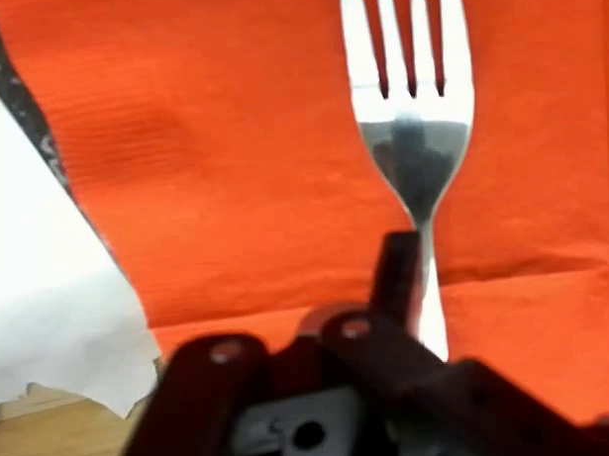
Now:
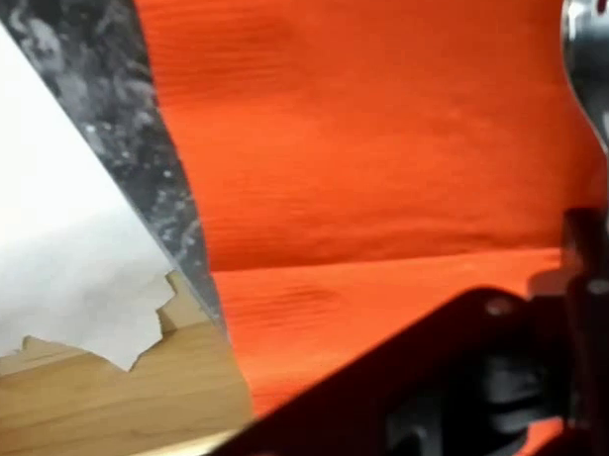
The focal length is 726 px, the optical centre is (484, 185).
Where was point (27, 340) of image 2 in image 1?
[30, 387]
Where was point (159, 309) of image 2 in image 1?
[156, 358]
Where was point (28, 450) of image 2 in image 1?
out of view
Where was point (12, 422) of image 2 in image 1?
out of view
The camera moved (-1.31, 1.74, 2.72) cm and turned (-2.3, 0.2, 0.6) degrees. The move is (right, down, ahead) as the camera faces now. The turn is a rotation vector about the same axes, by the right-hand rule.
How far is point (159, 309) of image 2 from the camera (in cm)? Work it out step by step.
In image 1: (156, 358)
Lens distortion: small
Without the rotation = (156, 358) rotated by (2.3, -0.2, -0.6) degrees = (158, 331)
Shift in y = 331 − 309 = 22 px
Pixels from centre = 331 − 185 = 146 px
Depth = (focal length × move down − pixels from centre × move ahead) ÷ shift = (726 × 1.74 − 146 × 2.72) ÷ 22 = (1263.24 − 397.12) ÷ 22 = 866.12 ÷ 22 = 39.4 cm
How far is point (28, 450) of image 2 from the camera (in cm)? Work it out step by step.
In image 1: out of view, so can't triangulate
Estimated depth ≈ 35.3 cm
